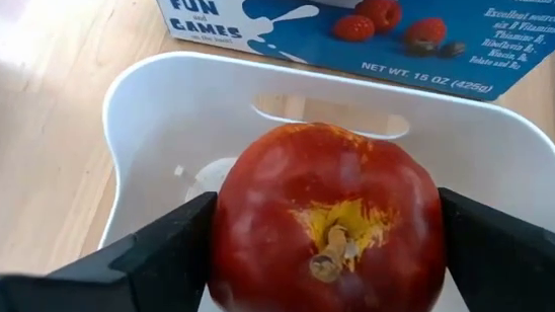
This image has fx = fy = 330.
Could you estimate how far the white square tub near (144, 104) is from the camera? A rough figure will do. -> About 11cm.
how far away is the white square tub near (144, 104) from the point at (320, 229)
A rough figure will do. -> About 7cm.
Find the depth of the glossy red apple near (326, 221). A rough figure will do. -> About 8cm.
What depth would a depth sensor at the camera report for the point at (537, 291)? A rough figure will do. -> About 6cm.
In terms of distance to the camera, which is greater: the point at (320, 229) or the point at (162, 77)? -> The point at (162, 77).
